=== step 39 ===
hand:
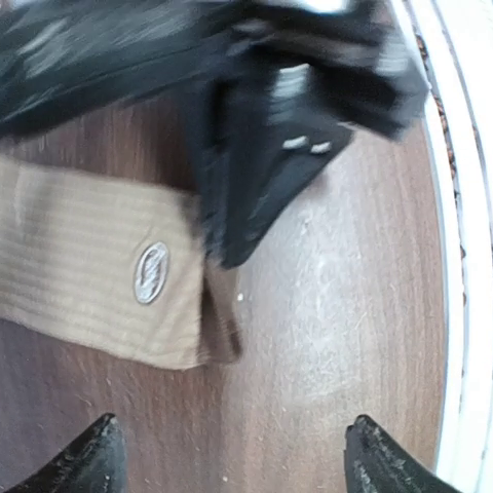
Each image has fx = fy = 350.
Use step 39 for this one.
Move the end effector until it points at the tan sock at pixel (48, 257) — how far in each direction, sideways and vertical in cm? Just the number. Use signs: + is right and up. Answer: [-9.3, +2.2]
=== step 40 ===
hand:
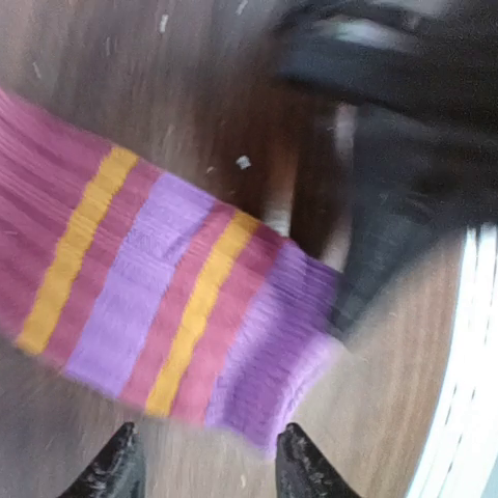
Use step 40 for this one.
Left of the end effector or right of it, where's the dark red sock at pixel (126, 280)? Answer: left
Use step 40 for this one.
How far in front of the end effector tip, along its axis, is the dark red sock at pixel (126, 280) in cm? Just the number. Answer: 4.9
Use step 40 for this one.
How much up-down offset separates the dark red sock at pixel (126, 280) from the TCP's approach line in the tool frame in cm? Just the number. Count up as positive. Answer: +2.7
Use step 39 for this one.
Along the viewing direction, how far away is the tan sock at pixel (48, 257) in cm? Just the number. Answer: 15.6
